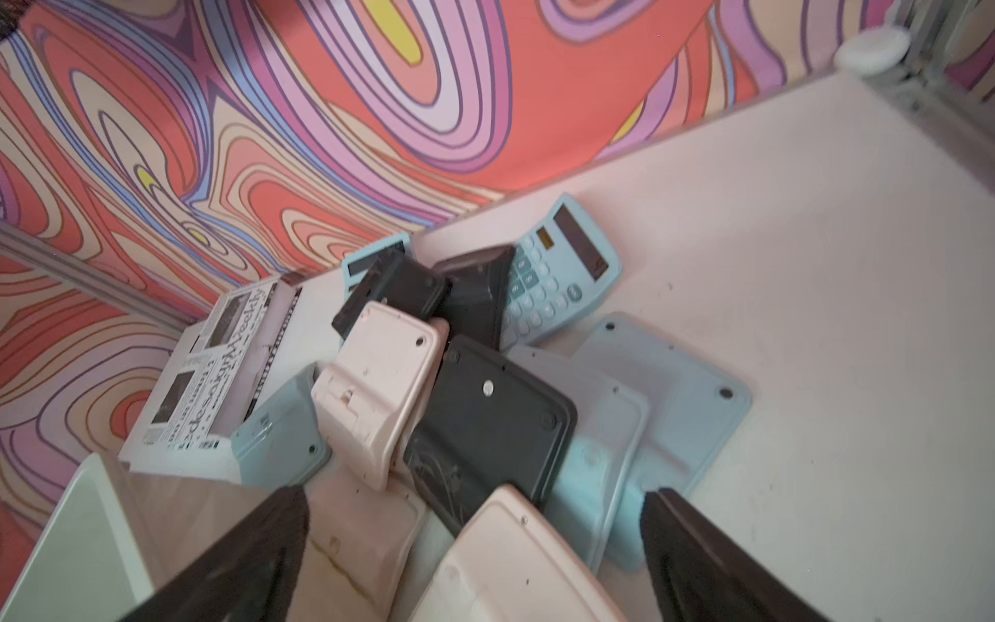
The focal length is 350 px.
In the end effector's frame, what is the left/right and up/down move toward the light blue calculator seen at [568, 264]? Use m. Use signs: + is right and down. (0.082, 0.026)
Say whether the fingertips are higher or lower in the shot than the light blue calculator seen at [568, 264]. lower
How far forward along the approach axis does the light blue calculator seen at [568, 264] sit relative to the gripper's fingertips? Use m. 0.260
